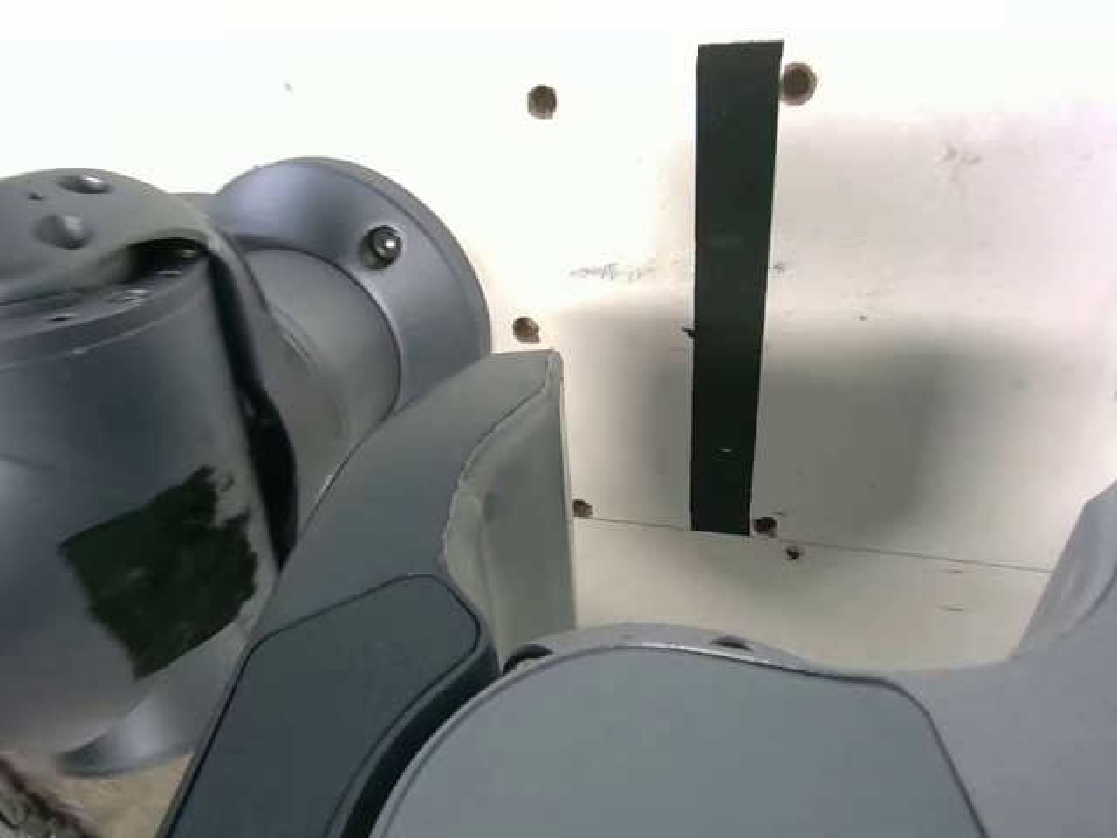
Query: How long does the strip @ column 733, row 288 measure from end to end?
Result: Approximately 0.148 m.
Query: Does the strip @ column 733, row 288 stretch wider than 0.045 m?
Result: No.
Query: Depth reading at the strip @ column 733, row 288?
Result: Approximately 0.192 m.
